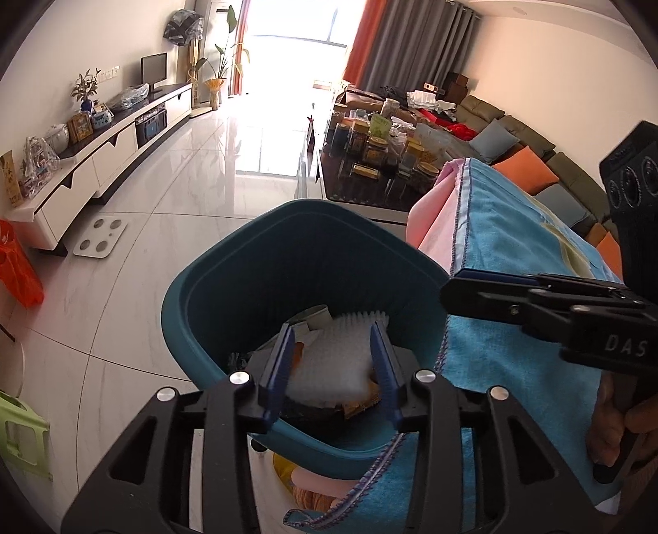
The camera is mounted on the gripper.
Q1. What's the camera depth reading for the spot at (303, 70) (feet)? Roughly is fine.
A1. 9 feet.

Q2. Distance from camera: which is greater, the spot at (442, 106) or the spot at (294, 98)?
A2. The spot at (294, 98).

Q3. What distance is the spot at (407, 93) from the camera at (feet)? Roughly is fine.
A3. 8 feet.

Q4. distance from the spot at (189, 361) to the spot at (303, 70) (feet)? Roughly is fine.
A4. 13 feet.

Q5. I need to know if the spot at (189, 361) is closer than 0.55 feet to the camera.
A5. Yes.

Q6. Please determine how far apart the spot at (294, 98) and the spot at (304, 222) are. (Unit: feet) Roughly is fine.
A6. 12 feet.

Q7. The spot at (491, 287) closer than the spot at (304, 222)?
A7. Yes.

